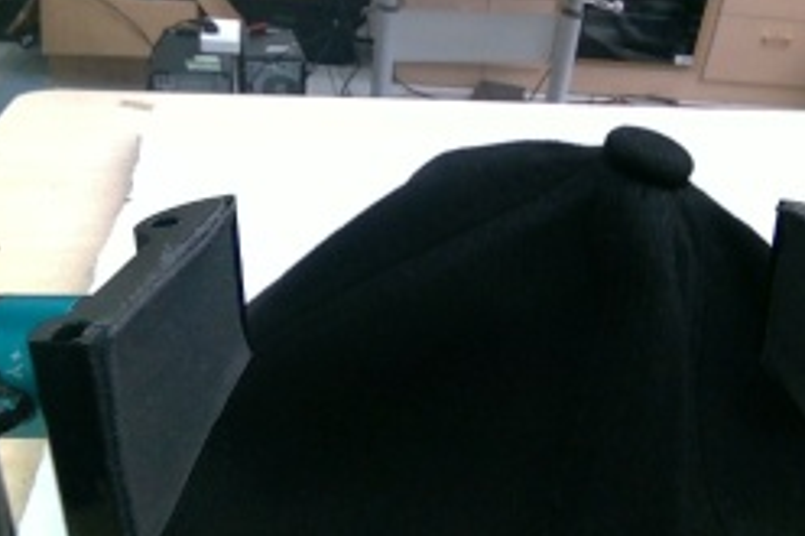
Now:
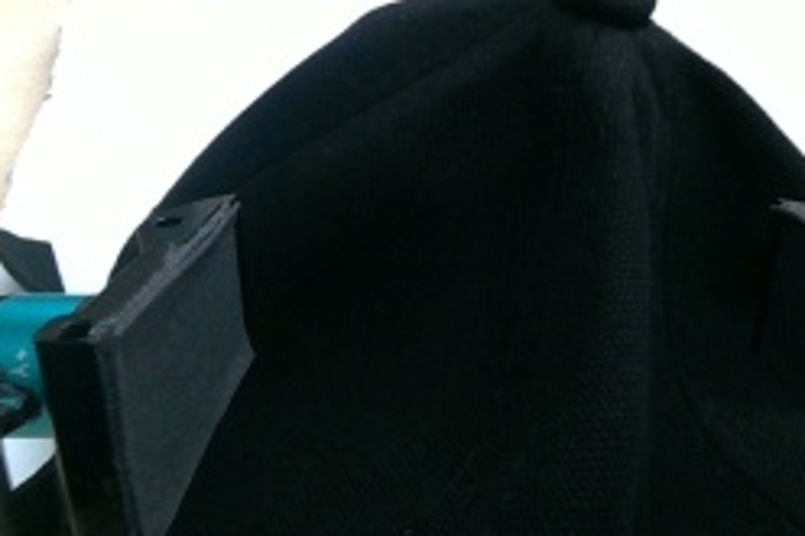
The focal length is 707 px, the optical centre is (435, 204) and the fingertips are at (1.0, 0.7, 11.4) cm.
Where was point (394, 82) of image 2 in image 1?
[470, 220]
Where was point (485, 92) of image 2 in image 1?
[541, 232]
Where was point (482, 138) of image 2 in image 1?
[537, 271]
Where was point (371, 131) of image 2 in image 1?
[441, 259]
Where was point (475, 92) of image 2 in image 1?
[532, 231]
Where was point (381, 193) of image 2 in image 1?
[447, 314]
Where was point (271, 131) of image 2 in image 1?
[359, 254]
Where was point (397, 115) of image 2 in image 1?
[464, 246]
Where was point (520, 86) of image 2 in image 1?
[572, 228]
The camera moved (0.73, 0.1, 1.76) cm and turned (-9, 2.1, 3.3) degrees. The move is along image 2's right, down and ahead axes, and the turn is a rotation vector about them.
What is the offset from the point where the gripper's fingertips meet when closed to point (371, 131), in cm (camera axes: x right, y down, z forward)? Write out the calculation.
Match in image 1: (441, 259)
Lens distortion: small
Corrected for the turn = (441, 259) rotated by (9, -2.1, -3.3) degrees = (415, 148)
Shift in x = 415 - 371 = 44 px
Pixels from centre = 415 - 435 = -20 px
Depth = (focal length * move right - pixels from centre * move ahead) / shift = (707 * 0.73 - (-20) * 1.76) / 44 = (516.11 - (-35.2)) / 44 = 551.31 / 44 = 12.5 cm
Right of the camera = (x - centre x) * depth / focal length = (371 - 435) * 12.5 / 707 = -1.1 cm
Down from the camera = (y - centre y) * depth / focal length = (131 - 204) * 12.5 / 707 = -1.3 cm
Offset = (right, down, depth) - fingertips = (-1.1, -1.3, 12.5) - (1.0, 0.7, 11.4) = (-2.1, -2.0, 1.1) cm
Is that point where the fingertips would close? no
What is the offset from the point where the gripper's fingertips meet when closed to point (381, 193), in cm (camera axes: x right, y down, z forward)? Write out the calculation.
Match in image 1: (447, 314)
Lens distortion: small
Corrected for the turn = (447, 314) rotated by (9, -2.1, -3.3) degrees = (424, 202)
Shift in x = 424 - 381 = 43 px
Pixels from centre = 424 - 435 = -11 px
Depth = (focal length * move right - pixels from centre * move ahead) / shift = (707 * 0.73 - (-11) * 1.76) / 43 = (516.11 - (-19.36)) / 43 = 535.47 / 43 = 12.5 cm
Right of the camera = (x - centre x) * depth / focal length = (381 - 435) * 12.5 / 707 = -1.0 cm
Down from the camera = (y - centre y) * depth / focal length = (193 - 204) * 12.5 / 707 = -0.2 cm
Offset = (right, down, depth) - fingertips = (-1.0, -0.2, 12.5) - (1.0, 0.7, 11.4) = (-2.0, -0.9, 1.1) cm
Is that point where the fingertips would close? maybe
